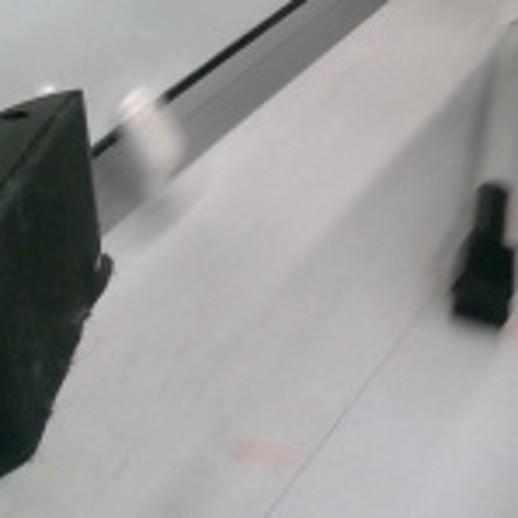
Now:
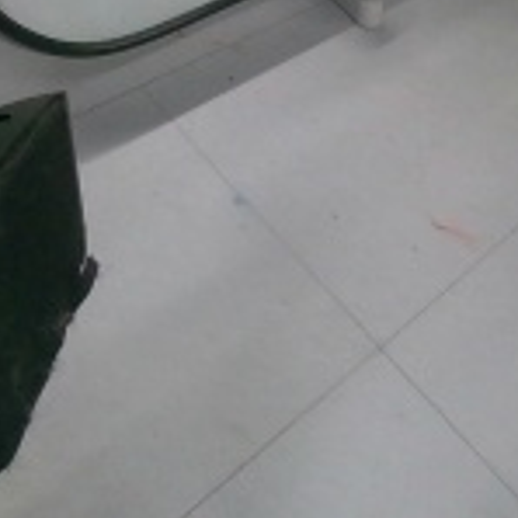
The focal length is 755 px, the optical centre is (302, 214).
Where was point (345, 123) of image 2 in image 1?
[130, 340]
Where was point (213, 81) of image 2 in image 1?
out of view
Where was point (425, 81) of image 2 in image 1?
[224, 260]
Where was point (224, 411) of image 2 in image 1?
out of view
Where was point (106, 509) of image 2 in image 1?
out of view
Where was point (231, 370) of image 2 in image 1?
out of view
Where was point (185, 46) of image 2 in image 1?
out of view
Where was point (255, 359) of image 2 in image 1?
out of view
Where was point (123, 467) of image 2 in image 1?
out of view
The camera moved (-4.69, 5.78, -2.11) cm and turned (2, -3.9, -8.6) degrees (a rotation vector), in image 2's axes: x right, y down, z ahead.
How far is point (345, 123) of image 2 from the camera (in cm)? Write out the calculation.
In image 1: (130, 340)
Lens distortion: small
With the camera's turn undone = (130, 340) rotated by (-2, 3.9, 8.6) degrees = (164, 342)
Parallax in y = 342 − 123 = 219 px
Pixels from centre = 342 − 214 = 128 px
Depth = (focal length × move down − pixels from centre × move ahead) ÷ parallax = (755 × 5.78 − 128 × (-2.11)) ÷ 219 = (4363.9 − (-270.08)) ÷ 219 = 4633.98 ÷ 219 = 21.2 cm
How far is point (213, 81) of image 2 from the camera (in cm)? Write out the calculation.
In image 1: out of view, so can't triangulate
Depth ≈ 20.7 cm
